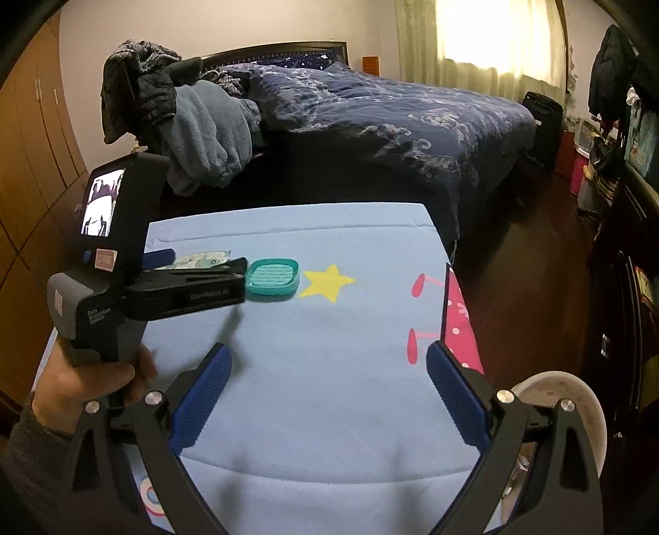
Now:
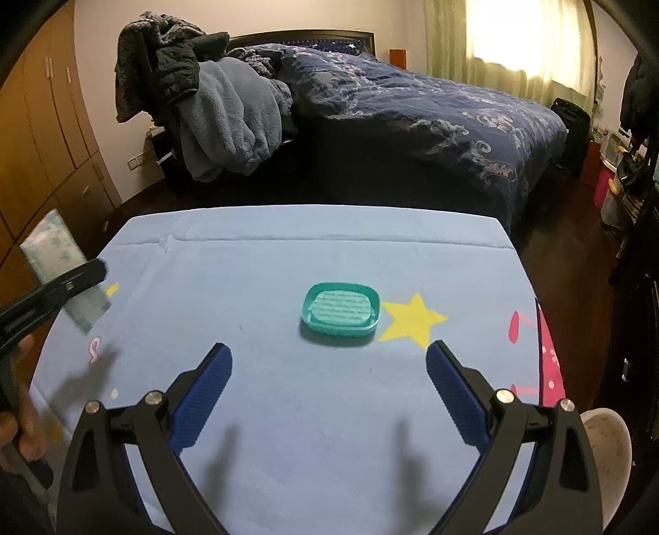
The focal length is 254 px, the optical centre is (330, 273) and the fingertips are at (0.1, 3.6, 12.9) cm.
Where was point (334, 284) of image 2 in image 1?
[269, 260]
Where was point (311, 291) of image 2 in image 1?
[252, 265]
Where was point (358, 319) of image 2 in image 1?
[282, 282]
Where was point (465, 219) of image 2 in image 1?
[390, 207]
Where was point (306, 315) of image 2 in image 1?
[248, 283]
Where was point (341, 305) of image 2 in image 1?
[271, 274]
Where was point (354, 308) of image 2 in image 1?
[280, 275]
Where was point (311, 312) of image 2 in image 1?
[251, 280]
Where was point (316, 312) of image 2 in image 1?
[254, 280]
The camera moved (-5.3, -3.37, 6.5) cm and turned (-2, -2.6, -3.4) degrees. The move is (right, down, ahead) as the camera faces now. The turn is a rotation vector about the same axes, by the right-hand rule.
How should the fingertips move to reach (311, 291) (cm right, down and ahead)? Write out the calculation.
Same point in image 1: (252, 265)
Lens distortion: too large to triangulate
Depth ≈ 18.7 cm
Right of the camera = (x - centre x) · depth / focal length = (311 - 330) · 18.7 / 254 = -1.4 cm
Down from the camera = (y - centre y) · depth / focal length = (291 - 273) · 18.7 / 254 = 1.3 cm
Offset = (right, down, depth) - fingertips = (-1.4, 1.3, 18.7) - (0.1, 3.6, 12.9) = (-1.5, -2.3, 5.8) cm
Is that point where the fingertips would close? no
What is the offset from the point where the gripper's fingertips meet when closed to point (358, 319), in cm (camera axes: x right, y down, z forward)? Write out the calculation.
Same point in image 1: (282, 282)
Lens distortion: small
Without the rotation = (282, 282) rotated by (2, 2.6, 3.4) degrees = (294, 271)
Shift in x = 294 - 358 = -64 px
Pixels from centre = 294 - 330 = -36 px
Depth = (focal length · move right - pixels from centre · move ahead) / shift = (254 · (-5.3) - (-36) · 6.5) / (-64) = (-1346.2 - (-234)) / (-64) = -1112.2 / (-64) = 17.4 cm
Right of the camera = (x - centre x) · depth / focal length = (358 - 330) · 17.4 / 254 = 1.9 cm
Down from the camera = (y - centre y) · depth / focal length = (319 - 273) · 17.4 / 254 = 3.2 cm
Offset = (right, down, depth) - fingertips = (1.9, 3.2, 17.4) - (0.1, 3.6, 12.9) = (1.8, -0.4, 4.5) cm
Is that point where the fingertips would close? no
